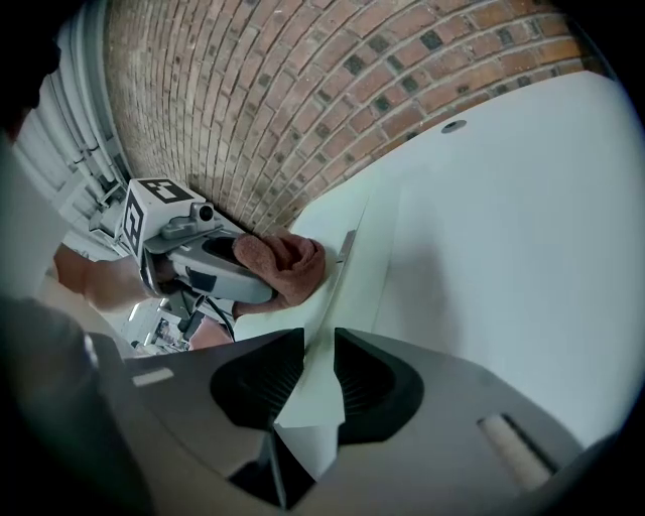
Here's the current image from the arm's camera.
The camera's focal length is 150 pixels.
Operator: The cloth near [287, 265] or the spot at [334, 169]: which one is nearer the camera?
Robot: cloth near [287, 265]
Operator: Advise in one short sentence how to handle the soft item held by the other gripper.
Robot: Pinch the cloth firmly by a bunched fold so it doesn't slip out.
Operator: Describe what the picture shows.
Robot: A fisheye view past dark gripper jaws shows a white surface beside a brick wall, with another hand-held gripper carrying a white marker cube and holding a bunched reddish-brown cloth.
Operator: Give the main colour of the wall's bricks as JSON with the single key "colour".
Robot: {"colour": "reddish-brown"}
